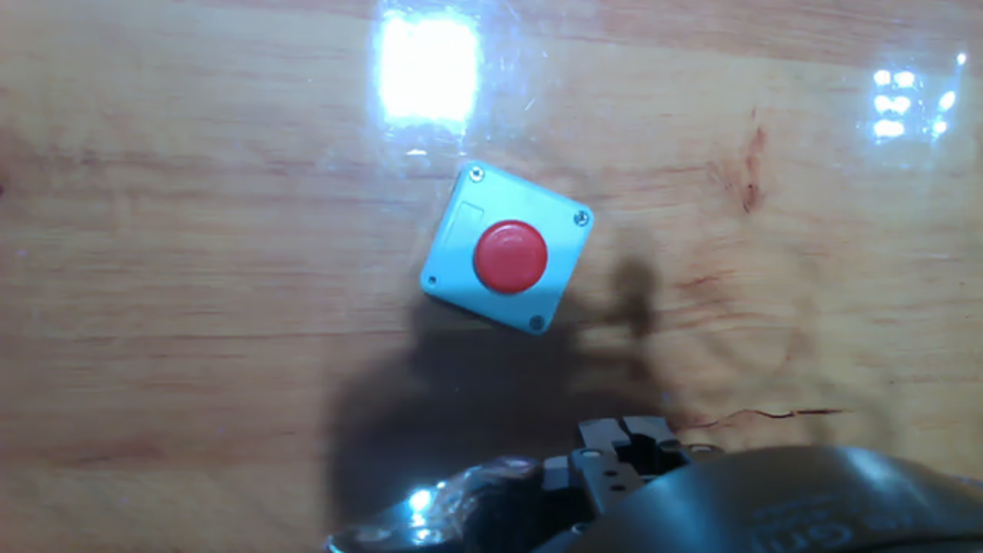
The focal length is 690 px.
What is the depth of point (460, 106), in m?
0.407
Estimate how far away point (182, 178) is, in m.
0.400
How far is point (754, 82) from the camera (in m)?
0.420
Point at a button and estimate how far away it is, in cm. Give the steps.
Position in the image: (510, 252)
Edges: (475, 256), (547, 256)
Apparent size = 547 - 475 = 72 px
Physical size ≈ 3.5 cm
Depth = focal length * physical size / apparent size = 690 * 3.5 / 72 = 33.5 cm
